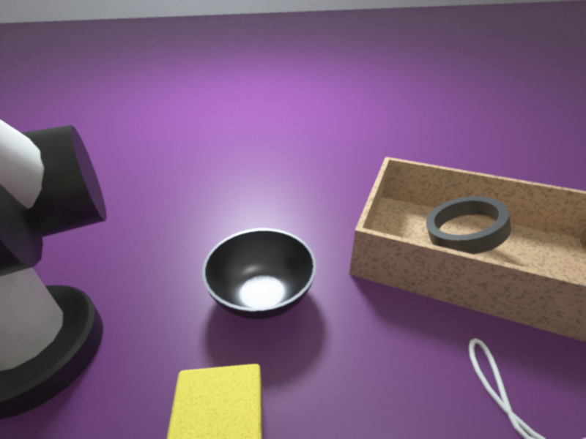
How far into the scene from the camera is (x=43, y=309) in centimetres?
31.3

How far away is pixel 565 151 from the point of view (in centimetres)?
71.8

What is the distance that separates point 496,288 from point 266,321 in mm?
255

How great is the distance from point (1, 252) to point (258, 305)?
0.242 m

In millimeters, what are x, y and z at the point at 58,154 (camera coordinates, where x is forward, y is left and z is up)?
(301, 210, 59)

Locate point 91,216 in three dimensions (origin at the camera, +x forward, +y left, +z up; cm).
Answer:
(33.0, 19.8, 0.3)

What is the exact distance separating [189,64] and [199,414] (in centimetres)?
135.4

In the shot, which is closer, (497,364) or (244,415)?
(244,415)

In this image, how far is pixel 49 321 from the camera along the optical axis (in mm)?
321

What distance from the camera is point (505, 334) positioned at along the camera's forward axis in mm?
369

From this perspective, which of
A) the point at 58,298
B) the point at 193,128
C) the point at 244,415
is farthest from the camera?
the point at 193,128

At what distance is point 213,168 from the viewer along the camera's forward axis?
0.665 m

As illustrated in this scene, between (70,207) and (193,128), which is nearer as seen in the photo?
(70,207)

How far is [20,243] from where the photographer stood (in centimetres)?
25.7

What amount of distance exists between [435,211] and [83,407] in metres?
0.465

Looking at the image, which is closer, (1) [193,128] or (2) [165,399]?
(2) [165,399]

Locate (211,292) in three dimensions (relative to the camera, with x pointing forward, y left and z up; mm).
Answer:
(353, 86, -77)

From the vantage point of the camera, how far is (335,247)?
0.481m

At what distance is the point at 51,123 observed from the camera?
854 mm

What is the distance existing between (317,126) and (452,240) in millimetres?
508

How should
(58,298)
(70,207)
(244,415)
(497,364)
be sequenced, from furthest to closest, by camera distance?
(58,298), (497,364), (70,207), (244,415)

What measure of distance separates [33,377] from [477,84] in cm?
130.7

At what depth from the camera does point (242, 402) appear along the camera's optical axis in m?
0.281
